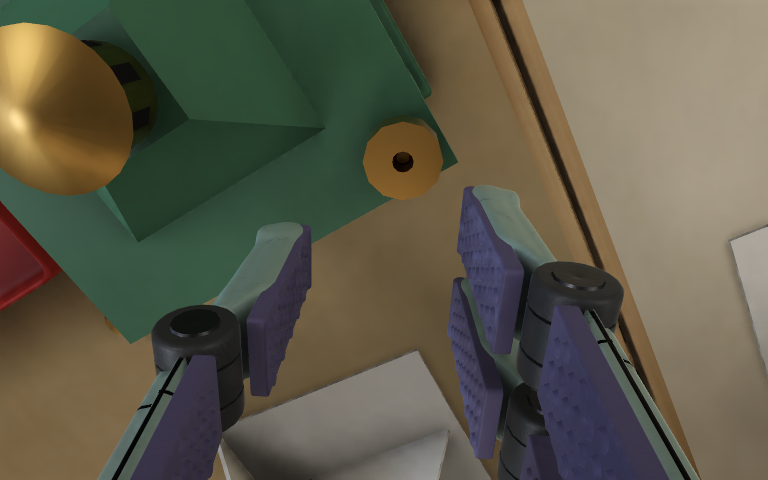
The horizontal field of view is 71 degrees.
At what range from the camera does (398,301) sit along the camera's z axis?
411mm

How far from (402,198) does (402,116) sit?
0.026m

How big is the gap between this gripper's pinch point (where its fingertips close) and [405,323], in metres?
0.294

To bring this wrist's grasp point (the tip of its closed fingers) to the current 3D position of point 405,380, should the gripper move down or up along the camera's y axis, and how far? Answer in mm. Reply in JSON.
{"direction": "down", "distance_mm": 101}

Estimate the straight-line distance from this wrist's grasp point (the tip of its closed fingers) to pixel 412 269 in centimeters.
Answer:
27.1

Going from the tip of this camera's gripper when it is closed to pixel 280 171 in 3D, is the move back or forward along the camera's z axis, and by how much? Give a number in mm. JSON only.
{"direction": "forward", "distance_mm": 59}

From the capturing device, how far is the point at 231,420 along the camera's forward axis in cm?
9.9

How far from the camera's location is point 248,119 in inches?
6.47

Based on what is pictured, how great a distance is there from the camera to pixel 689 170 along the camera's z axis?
364 mm

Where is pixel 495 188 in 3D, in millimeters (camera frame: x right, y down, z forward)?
(27, -13, 132)

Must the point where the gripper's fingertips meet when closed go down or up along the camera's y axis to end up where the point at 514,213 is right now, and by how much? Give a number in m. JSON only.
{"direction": "up", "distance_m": 0.018}

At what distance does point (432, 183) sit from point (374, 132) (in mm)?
24

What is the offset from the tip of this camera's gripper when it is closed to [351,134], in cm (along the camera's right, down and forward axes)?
(-1.0, -4.8, 5.3)

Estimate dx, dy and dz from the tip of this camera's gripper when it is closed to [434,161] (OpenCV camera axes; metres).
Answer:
(0.016, -0.037, 0.038)

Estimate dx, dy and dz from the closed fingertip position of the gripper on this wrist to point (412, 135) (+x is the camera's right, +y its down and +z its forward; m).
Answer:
(0.009, -0.044, 0.035)

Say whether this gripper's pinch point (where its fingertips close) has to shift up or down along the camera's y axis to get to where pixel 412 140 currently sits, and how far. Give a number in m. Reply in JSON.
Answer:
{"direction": "up", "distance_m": 0.043}

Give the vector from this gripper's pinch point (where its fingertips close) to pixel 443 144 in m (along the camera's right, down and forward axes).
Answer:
(0.021, -0.045, 0.054)

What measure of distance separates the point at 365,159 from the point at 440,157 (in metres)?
0.023

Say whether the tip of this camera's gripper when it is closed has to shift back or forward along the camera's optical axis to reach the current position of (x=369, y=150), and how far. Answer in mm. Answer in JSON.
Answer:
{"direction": "forward", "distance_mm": 37}

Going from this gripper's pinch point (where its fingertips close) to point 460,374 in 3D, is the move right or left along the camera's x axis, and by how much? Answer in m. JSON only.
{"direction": "right", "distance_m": 0.019}
